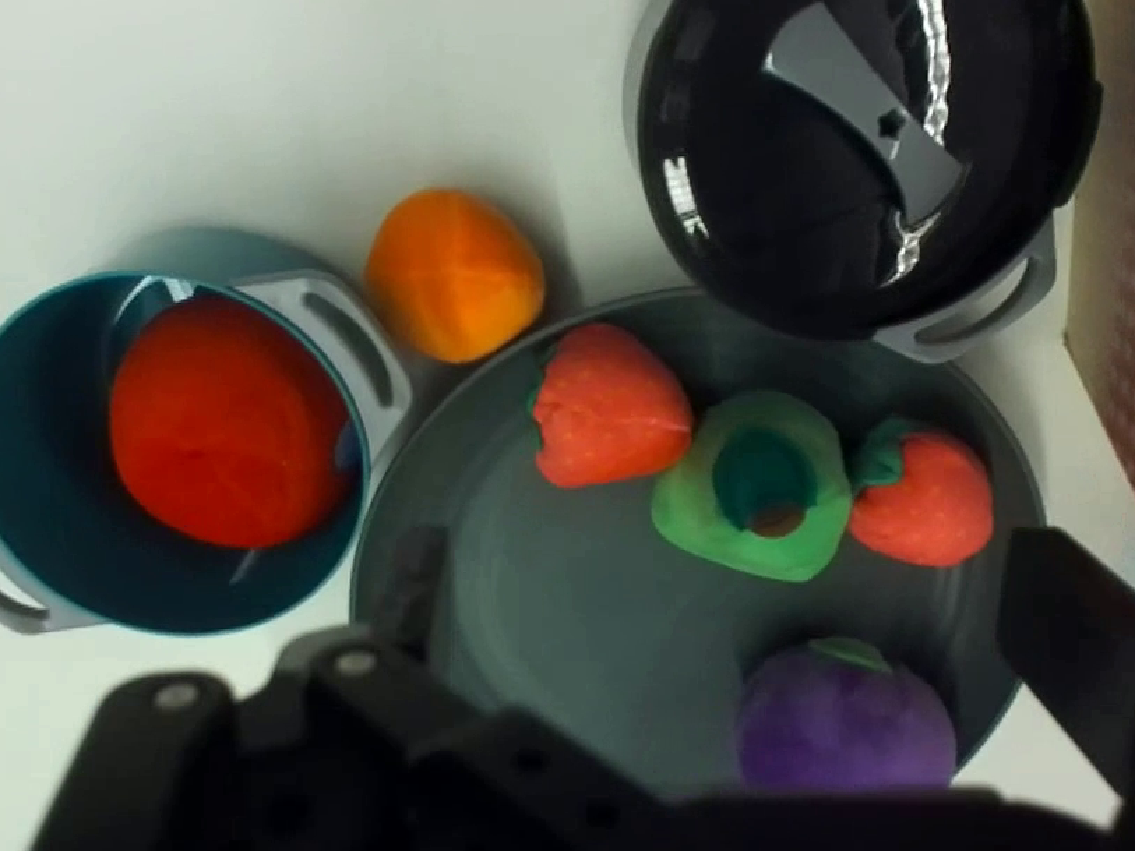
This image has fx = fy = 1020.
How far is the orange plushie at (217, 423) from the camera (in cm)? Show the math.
Actual span ~ 7.7 cm
Endpoints: (126, 352), (332, 512)
Span in pixels = sqrt((332 - 126)**2 + (512 - 352)**2) = 261 px
Distance = focal length * actual span / span in pixels = 1020 * 7.7 / 261 = 30.1 cm
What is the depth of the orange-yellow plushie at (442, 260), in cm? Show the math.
Actual span ~ 5.5 cm
Endpoints: (402, 201), (501, 346)
Span in pixels = sqrt((501 - 402)**2 + (346 - 201)**2) = 176 px
Distance = focal length * actual span / span in pixels = 1020 * 5.5 / 176 = 31.9 cm
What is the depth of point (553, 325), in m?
0.325
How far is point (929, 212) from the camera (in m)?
0.261
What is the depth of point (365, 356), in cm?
28.4
